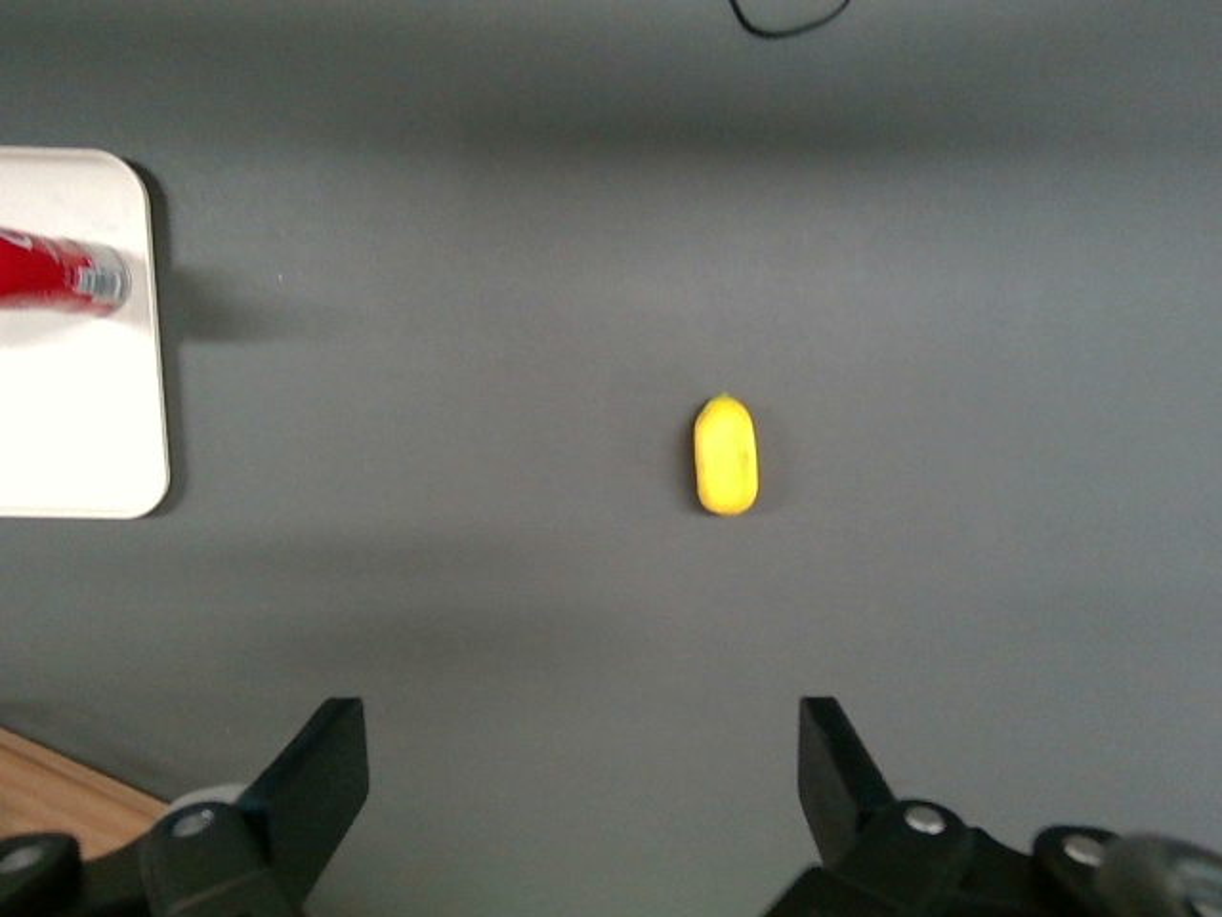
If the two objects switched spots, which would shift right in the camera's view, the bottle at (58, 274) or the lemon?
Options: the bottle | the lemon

the bottle

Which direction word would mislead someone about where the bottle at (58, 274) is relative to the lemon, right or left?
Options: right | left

right

